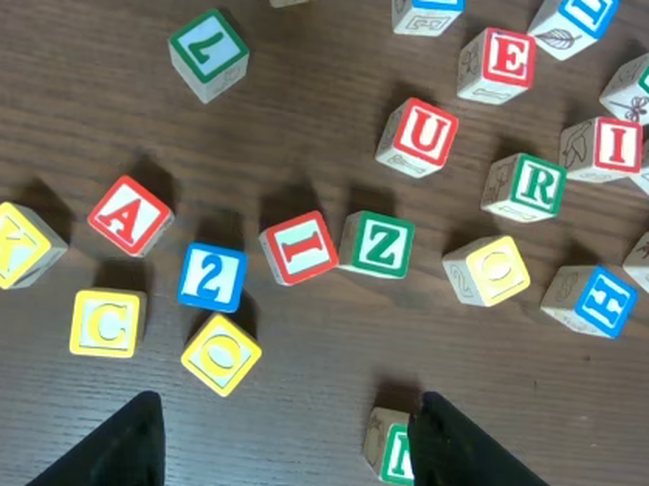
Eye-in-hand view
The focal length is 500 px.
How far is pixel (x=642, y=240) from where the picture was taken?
Somewhere near 32.7 cm.
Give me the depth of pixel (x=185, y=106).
Somewhere near 27.1 cm.
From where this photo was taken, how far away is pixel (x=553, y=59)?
About 32.4 cm from the camera.
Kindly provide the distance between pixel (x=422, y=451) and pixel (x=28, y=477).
Estimated: 25.4 cm.
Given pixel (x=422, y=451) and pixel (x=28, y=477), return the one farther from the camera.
Pixel (x=28, y=477) is further away.
